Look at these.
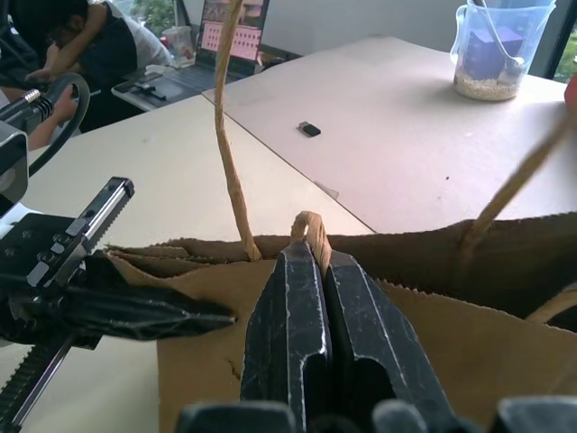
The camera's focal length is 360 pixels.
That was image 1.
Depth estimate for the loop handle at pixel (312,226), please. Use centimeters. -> 9.5 cm
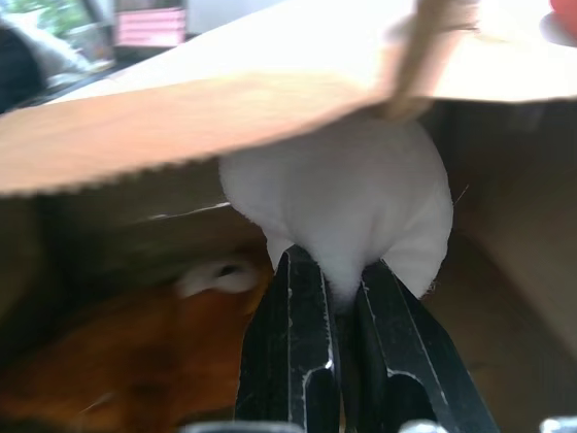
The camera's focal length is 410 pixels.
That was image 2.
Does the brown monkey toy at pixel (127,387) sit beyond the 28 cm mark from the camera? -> no
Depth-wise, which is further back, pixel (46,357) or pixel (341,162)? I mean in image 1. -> pixel (341,162)
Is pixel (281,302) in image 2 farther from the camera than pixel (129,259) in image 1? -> no
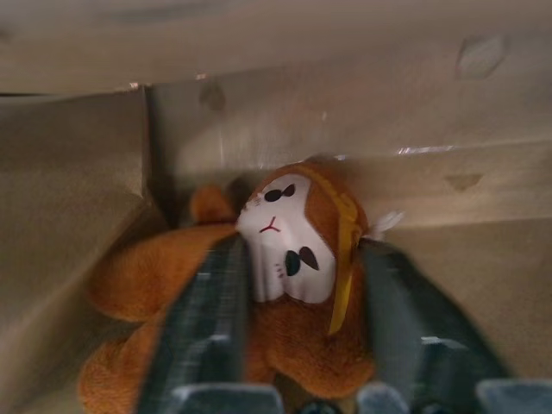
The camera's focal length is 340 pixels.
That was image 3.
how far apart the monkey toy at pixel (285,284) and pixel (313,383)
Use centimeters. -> 2.6 cm
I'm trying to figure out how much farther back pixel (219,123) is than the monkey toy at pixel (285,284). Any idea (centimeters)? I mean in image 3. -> 6.7 cm
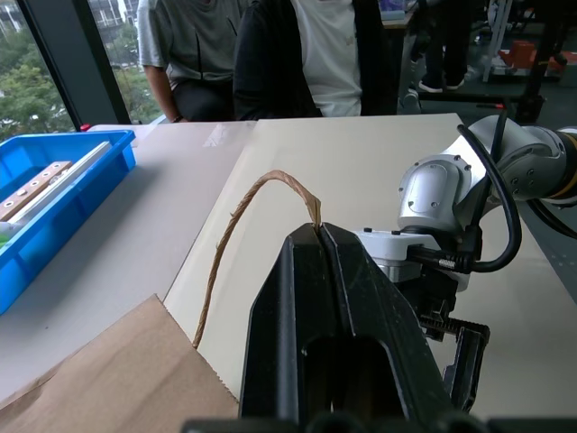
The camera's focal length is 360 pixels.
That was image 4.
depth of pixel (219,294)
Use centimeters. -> 36.7 cm
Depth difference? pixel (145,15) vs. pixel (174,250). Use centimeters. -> 64.9 cm
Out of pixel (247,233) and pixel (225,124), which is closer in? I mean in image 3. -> pixel (247,233)
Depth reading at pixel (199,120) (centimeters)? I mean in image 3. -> 16.4 cm
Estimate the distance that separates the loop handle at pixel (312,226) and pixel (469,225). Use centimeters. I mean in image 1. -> 4.6 cm
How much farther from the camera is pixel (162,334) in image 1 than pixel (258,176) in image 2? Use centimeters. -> 4.9 cm
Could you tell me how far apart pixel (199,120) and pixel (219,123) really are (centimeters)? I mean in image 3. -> 1.0 cm
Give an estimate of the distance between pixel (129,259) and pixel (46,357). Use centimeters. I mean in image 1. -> 5.2 cm
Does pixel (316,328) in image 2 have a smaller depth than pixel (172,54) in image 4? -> yes
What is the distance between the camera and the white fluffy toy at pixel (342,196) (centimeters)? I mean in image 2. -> 8.2 cm
